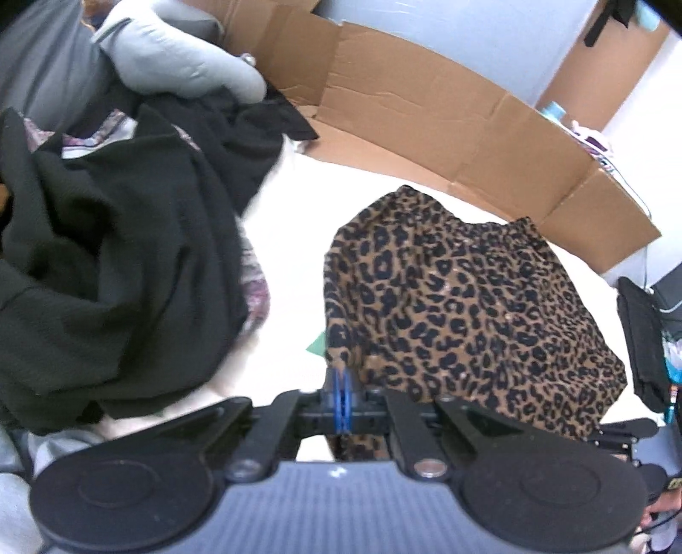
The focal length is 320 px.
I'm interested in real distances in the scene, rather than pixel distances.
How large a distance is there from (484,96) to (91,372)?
1.969ft

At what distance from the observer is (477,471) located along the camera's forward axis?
53 mm

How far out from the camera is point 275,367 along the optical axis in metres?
0.26

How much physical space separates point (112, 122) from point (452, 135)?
20.21 inches

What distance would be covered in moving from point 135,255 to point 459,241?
36.9 centimetres

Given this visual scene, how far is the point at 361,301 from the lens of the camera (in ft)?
1.03

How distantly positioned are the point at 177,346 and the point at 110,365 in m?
0.06

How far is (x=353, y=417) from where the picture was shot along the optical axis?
0.314 feet

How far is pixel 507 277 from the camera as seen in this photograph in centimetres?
39.3

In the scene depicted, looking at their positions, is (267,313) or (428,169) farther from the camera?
(428,169)

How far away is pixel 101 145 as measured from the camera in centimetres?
22.2

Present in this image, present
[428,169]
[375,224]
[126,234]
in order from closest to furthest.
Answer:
[126,234] → [375,224] → [428,169]

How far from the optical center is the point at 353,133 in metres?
0.54

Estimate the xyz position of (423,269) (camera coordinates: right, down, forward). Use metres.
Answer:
(0.100, -0.029, 0.360)

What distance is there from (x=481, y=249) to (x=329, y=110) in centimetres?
37.5

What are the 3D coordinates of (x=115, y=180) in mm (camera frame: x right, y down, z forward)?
(-184, -95, 201)

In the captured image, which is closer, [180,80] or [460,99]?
[180,80]

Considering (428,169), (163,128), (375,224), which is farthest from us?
(428,169)

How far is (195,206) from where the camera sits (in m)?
0.24

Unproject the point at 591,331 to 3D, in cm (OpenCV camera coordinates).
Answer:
(40.9, 5.9, 38.3)

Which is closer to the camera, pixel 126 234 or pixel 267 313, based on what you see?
pixel 126 234

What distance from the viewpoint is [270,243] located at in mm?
330

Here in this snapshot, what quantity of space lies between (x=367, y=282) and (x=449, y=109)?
1.162 feet
